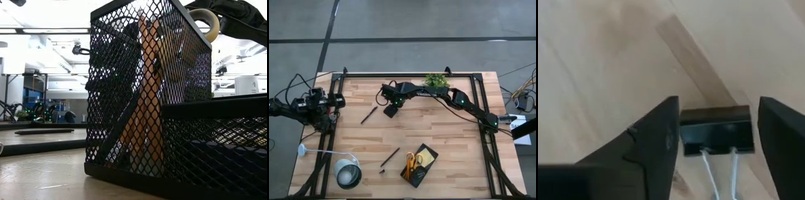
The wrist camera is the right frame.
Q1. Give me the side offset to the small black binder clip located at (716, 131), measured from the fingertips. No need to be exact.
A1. Left: 3 millimeters

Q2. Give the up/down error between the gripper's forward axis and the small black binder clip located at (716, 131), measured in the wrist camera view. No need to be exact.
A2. Down: 10 millimeters

